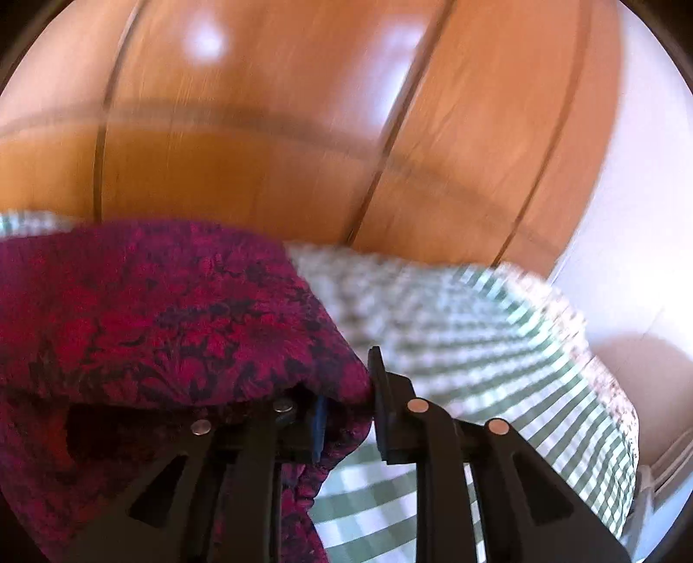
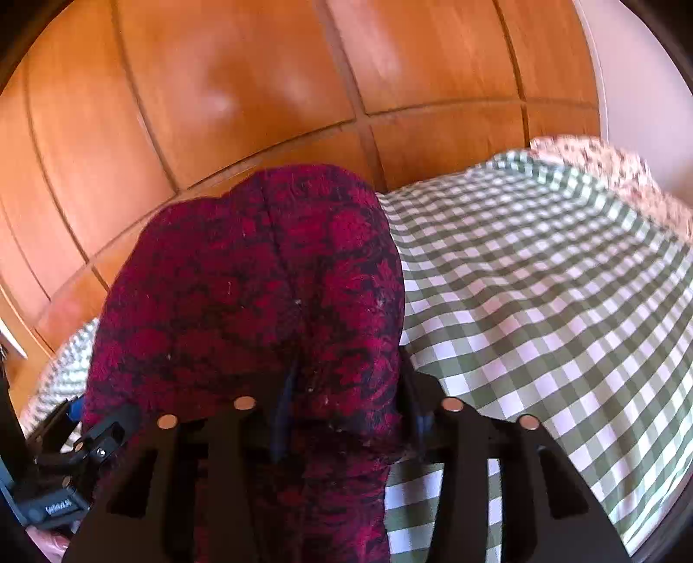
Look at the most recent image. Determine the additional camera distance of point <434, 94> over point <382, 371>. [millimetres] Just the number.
352

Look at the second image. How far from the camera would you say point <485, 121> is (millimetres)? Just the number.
486

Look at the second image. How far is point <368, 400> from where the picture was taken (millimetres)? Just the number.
81

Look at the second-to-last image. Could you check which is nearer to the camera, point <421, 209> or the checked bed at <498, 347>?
checked bed at <498, 347>

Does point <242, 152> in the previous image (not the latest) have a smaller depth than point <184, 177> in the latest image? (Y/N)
Y.

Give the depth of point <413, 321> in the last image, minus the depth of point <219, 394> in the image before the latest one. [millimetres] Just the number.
152

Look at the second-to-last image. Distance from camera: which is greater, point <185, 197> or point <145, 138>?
point <185, 197>

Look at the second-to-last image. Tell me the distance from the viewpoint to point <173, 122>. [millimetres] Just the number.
204

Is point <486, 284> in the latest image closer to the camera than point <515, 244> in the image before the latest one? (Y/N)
Y.

